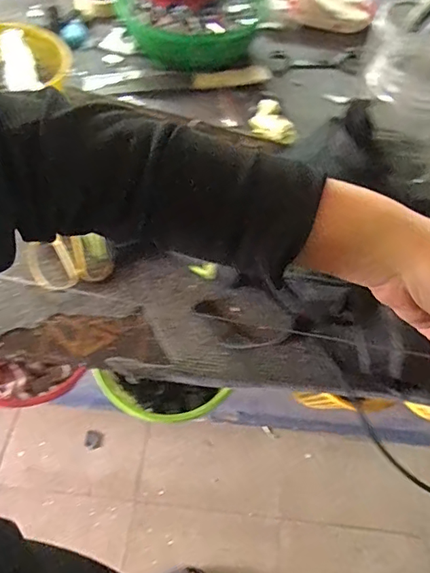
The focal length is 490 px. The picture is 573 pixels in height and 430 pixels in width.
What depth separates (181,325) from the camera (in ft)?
1.704

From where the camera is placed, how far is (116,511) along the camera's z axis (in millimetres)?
1316

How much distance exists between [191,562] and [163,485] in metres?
0.209

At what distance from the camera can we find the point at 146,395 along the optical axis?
2.826 feet

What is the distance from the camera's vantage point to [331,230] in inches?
10.28

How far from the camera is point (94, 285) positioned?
0.541m

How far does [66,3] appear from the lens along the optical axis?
2.837ft

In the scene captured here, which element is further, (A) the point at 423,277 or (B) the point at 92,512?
(B) the point at 92,512

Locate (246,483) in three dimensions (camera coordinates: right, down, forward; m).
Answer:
(0.089, 0.547, 1.357)

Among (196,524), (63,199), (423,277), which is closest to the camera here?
(423,277)

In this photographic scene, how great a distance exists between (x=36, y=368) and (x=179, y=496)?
2.301 ft

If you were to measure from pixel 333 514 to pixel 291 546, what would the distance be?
0.494 ft

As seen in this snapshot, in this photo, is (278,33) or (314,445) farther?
(314,445)

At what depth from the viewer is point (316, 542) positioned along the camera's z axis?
125.9 cm

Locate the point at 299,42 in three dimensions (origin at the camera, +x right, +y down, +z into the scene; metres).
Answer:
(0.144, -0.415, 0.855)

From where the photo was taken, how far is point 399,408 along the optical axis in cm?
116.4

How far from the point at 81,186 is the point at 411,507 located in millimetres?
1404

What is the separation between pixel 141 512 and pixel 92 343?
3.227 feet

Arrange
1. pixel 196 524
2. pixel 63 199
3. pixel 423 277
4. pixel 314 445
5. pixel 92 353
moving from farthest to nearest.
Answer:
pixel 314 445, pixel 196 524, pixel 92 353, pixel 63 199, pixel 423 277

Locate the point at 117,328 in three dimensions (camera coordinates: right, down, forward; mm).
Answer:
(-101, 45, 516)

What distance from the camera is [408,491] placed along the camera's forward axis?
1.374m

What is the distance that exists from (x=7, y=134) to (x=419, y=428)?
48.21 inches
